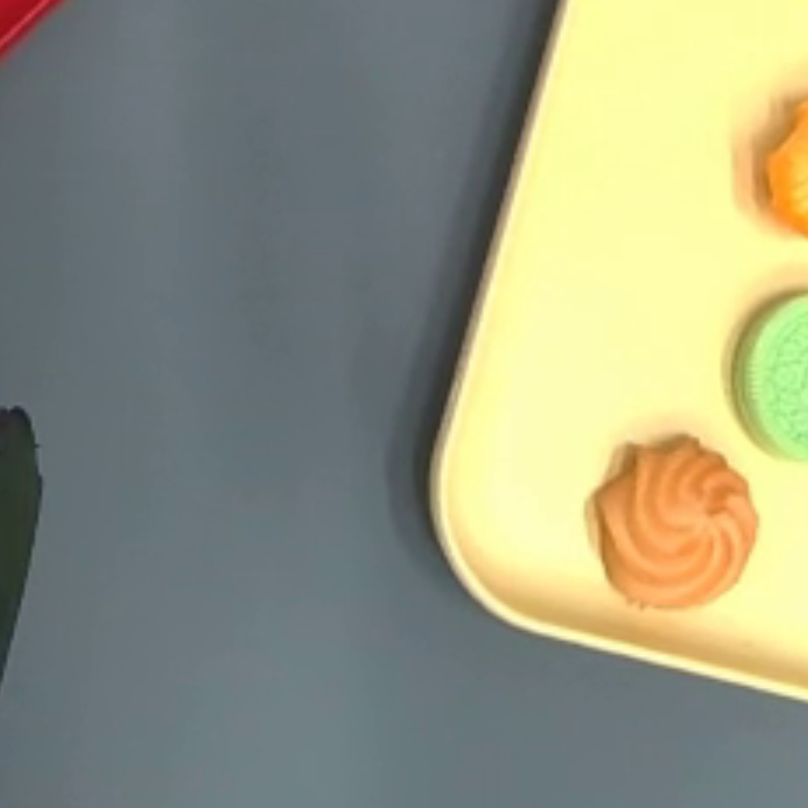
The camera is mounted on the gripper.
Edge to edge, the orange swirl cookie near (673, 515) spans 4.0cm.
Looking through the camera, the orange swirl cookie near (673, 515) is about 32.7cm away.
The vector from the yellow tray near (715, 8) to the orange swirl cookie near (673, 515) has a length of 12.9cm.
